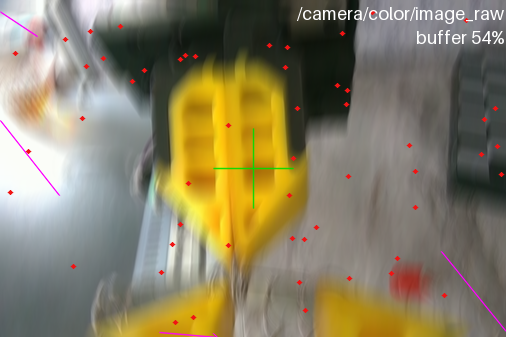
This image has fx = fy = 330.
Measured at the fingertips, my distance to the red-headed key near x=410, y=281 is 33.1 cm.
